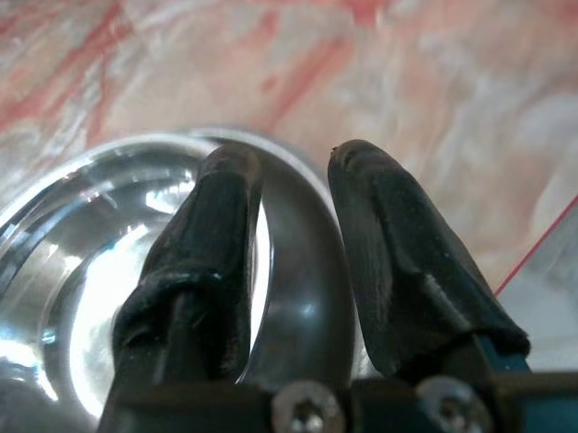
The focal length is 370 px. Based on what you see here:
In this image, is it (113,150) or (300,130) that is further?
(300,130)

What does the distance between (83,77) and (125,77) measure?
0.050 m

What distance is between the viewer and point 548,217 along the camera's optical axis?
16.0cm

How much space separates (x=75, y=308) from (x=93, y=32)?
0.328 m

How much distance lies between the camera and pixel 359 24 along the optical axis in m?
0.272

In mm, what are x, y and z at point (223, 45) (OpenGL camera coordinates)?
(-54, 139, -300)

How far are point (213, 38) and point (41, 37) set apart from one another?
23.3 centimetres

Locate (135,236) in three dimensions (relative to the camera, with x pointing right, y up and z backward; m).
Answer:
(-0.074, -0.010, -0.181)

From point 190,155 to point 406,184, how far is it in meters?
0.115

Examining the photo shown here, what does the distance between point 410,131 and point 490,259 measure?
82mm

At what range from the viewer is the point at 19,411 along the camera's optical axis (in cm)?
14.9

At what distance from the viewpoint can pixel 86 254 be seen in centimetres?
18.0

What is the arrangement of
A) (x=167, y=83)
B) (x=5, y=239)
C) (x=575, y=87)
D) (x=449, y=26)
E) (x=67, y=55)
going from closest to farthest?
1. (x=5, y=239)
2. (x=575, y=87)
3. (x=449, y=26)
4. (x=167, y=83)
5. (x=67, y=55)

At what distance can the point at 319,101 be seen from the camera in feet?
0.766

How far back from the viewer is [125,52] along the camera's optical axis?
1.104 ft

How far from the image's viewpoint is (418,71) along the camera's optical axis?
22.8cm

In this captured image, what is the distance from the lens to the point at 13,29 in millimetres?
439

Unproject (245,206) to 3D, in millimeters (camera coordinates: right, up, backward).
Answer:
(-8, 2, -67)

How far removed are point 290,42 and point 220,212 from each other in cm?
25.2

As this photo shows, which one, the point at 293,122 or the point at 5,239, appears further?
the point at 293,122

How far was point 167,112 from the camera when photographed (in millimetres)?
267

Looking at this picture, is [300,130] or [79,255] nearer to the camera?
[79,255]

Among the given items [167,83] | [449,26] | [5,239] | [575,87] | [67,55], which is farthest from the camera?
[67,55]
